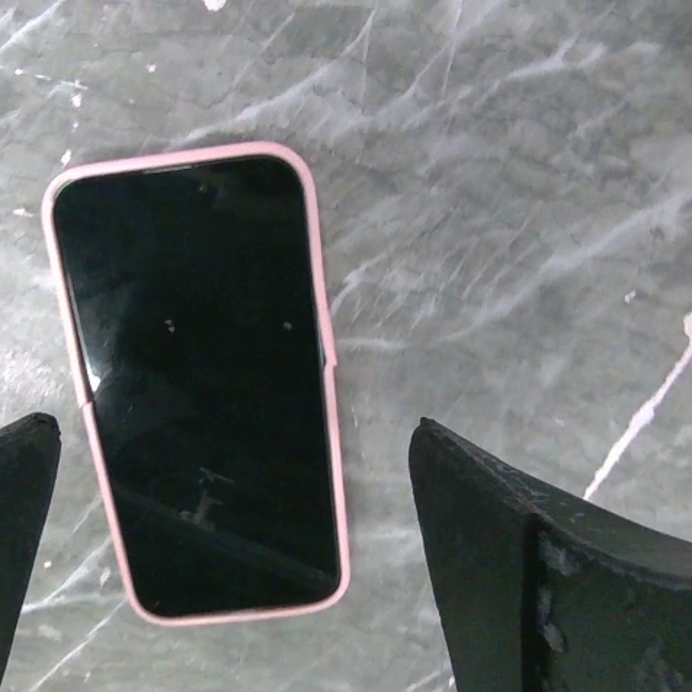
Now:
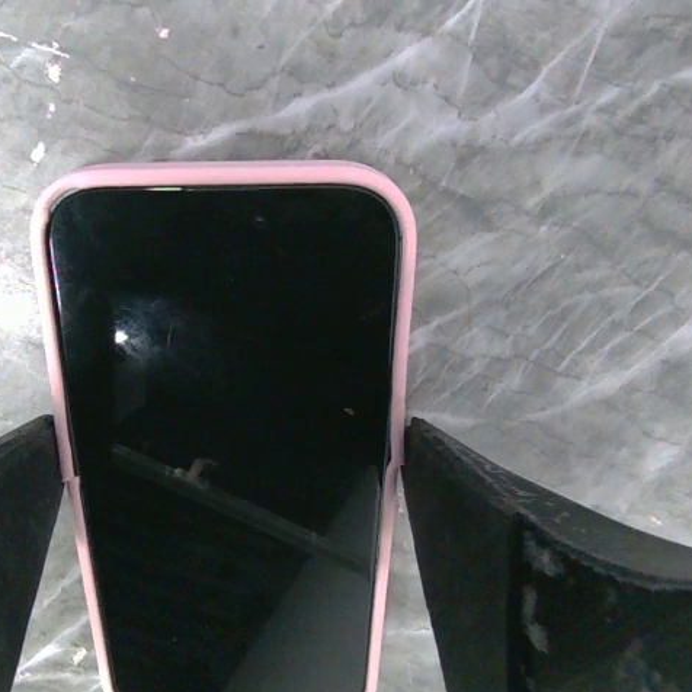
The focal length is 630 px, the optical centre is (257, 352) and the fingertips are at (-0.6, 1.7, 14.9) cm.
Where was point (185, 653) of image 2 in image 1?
[192, 560]
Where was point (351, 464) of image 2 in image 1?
[299, 367]
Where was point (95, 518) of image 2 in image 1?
[114, 440]
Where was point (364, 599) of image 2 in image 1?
[332, 499]
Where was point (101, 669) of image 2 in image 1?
[125, 587]
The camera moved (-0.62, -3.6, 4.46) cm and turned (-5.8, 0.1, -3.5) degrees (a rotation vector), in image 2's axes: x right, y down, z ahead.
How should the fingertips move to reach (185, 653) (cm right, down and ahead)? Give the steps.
Match in image 1: (192, 560)
Lens distortion: small
With the camera's turn undone = (192, 560) rotated by (5.8, -0.1, 3.5) degrees = (182, 487)
Parallax in y = 487 − 653 = -166 px
Pixels from centre = 487 − 352 = 135 px
Depth = (focal length × move down − pixels from centre × move ahead) ÷ parallax = (630 × (-3.6) − 135 × 4.46) ÷ (-166) = (-2268 − 602.1) ÷ (-166) = -2870.1 ÷ (-166) = 17.3 cm
Right of the camera = (x − centre x) × depth ÷ focal length = (185 − 257) × 17.3 ÷ 630 = -2.0 cm
Down from the camera = (y − centre y) × depth ÷ focal length = (653 − 352) × 17.3 ÷ 630 = 8.3 cm
From the fingertips = (right, down, depth) − fingertips = (-2.0, 8.3, 17.3) − (-0.6, 1.7, 14.9) = (-1.4, 6.6, 2.4) cm
Would the fingertips close on that exact spot? no
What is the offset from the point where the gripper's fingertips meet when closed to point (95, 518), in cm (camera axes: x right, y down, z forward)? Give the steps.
Match in image 1: (114, 440)
Lens distortion: small
With the camera's turn undone = (114, 440) rotated by (5.8, -0.1, 3.5) degrees = (111, 367)
Parallax in y = 367 − 518 = -151 px
Pixels from centre = 367 − 352 = 15 px
Depth = (focal length × move down − pixels from centre × move ahead) ÷ parallax = (630 × (-3.6) − 15 × 4.46) ÷ (-151) = (-2268 − 66.9) ÷ (-151) = -2334.9 ÷ (-151) = 15.5 cm
Right of the camera = (x − centre x) × depth ÷ focal length = (95 − 257) × 15.5 ÷ 630 = -4.0 cm
Down from the camera = (y − centre y) × depth ÷ focal length = (518 − 352) × 15.5 ÷ 630 = 4.1 cm
From the fingertips = (right, down, depth) − fingertips = (-4.0, 4.1, 15.5) − (-0.6, 1.7, 14.9) = (-3.4, 2.4, 0.6) cm
Would the fingertips close on that exact spot? no
